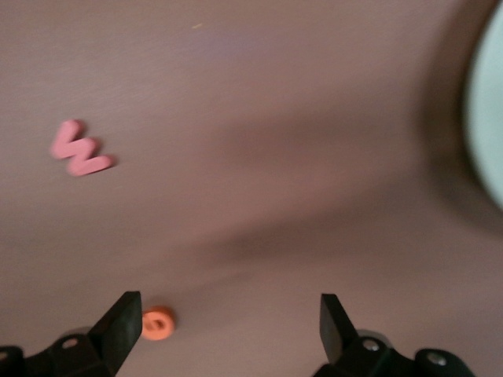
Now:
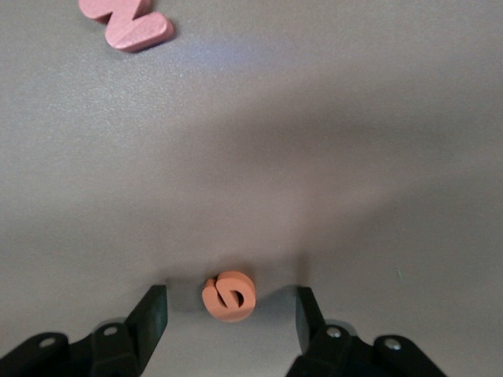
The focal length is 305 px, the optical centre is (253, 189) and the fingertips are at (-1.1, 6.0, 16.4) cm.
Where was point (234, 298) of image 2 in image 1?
[157, 325]
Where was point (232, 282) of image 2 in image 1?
[155, 314]
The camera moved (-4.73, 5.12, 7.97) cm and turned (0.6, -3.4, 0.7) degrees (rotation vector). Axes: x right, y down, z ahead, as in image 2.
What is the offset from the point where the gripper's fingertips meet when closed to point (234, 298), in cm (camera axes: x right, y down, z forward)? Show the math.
In image 1: (157, 325)
Lens distortion: small
With the camera's turn undone = (157, 325) rotated by (-0.6, 3.4, -0.7) degrees = (178, 328)
Shift in x = 178 − 234 = -56 px
Pixels from centre = 178 − 253 = -75 px
Depth = (focal length × move right − pixels from centre × move ahead) / shift = (305 × (-4.73) − (-75) × 7.97) / (-56) = (-1442.65 − (-597.75)) / (-56) = -844.9 / (-56) = 15.1 cm
Right of the camera = (x − centre x) × depth / focal length = (234 − 253) × 15.1 / 305 = -0.9 cm
Down from the camera = (y − centre y) × depth / focal length = (298 − 189) × 15.1 / 305 = 5.4 cm
Offset = (right, down, depth) − fingertips = (-0.9, 5.4, 15.1) − (-1.1, 6.0, 16.4) = (0.2, -0.6, -1.3) cm
Would closing now pinch that exact spot? yes
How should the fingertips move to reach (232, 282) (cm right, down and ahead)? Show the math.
In image 1: (155, 314)
Lens distortion: small
With the camera's turn undone = (155, 314) rotated by (-0.6, 3.4, -0.7) degrees = (176, 317)
Shift in x = 176 − 232 = -56 px
Pixels from centre = 176 − 253 = -77 px
Depth = (focal length × move right − pixels from centre × move ahead) / shift = (305 × (-4.73) − (-77) × 7.97) / (-56) = (-1442.65 − (-613.69)) / (-56) = -828.96 / (-56) = 14.8 cm
Right of the camera = (x − centre x) × depth / focal length = (232 − 253) × 14.8 / 305 = -1.0 cm
Down from the camera = (y − centre y) × depth / focal length = (282 − 189) × 14.8 / 305 = 4.5 cm
Offset = (right, down, depth) − fingertips = (-1.0, 4.5, 14.8) − (-1.1, 6.0, 16.4) = (0.1, -1.5, -1.6) cm
Would closing now pinch that exact spot? maybe
